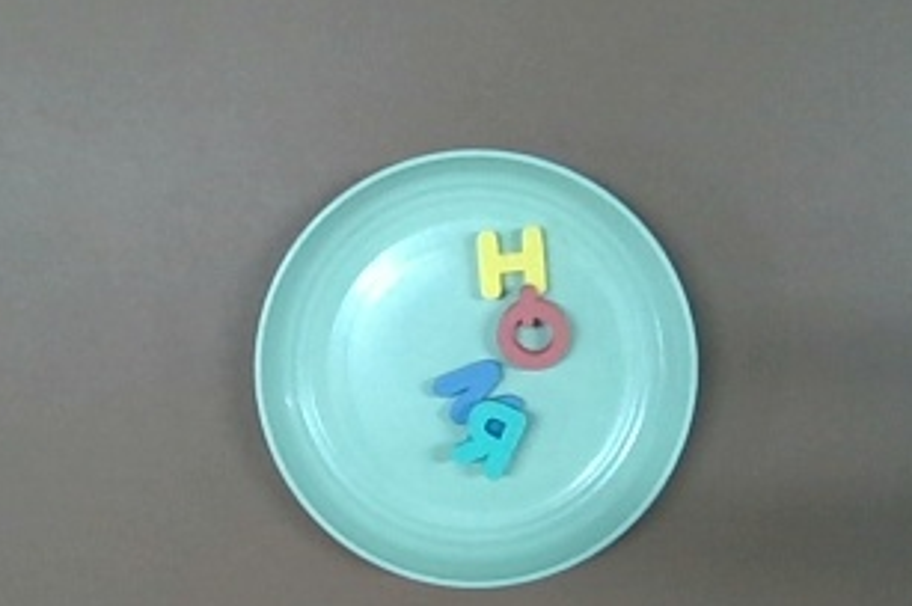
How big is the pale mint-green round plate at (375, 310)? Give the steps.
True span ≈ 19.8 cm
Edge pixels: (256, 369), (696, 369)
Span in the image = 696 − 256 = 440 px
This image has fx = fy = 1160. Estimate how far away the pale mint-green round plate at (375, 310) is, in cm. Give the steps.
Distance from the camera = focal length × true span / span in the image = 1160 × 19.8 / 440 = 52.2 cm
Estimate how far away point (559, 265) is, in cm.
53.2
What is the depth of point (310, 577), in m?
0.56
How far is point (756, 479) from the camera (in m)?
0.54
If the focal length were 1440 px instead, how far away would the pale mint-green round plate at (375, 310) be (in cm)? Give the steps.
Distance from the camera = focal length × true span / span in the image = 1440 × 19.8 / 440 = 64.8 cm
